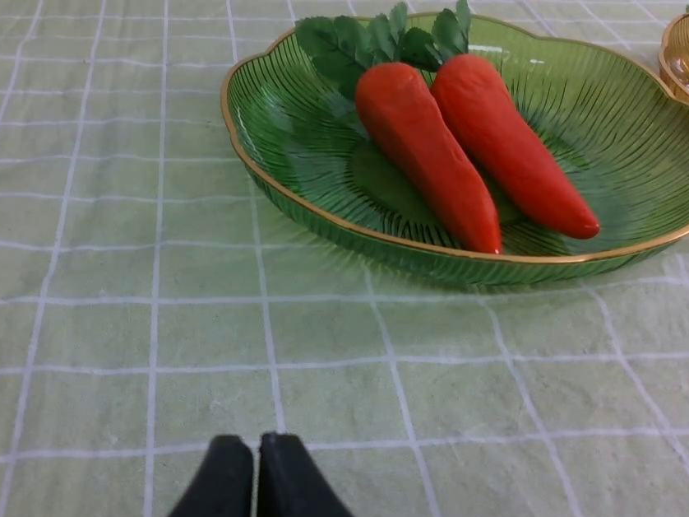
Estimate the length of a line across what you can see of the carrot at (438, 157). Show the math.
True span ≈ 3.0 cm
Endpoints: (407, 176), (459, 145)
Span in pixels = √((459 − 407)² + (176 − 145)²) = 61 px
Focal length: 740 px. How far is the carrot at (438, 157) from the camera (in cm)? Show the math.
Depth = focal length × true span ÷ span in pixels = 740 × 3.0 ÷ 61 = 36.4 cm
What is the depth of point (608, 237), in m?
0.363
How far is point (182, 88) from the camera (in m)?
0.476
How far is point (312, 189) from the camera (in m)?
0.390
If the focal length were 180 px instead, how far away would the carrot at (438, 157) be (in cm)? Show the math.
Depth = focal length × true span ÷ span in pixels = 180 × 3.0 ÷ 61 = 8.9 cm
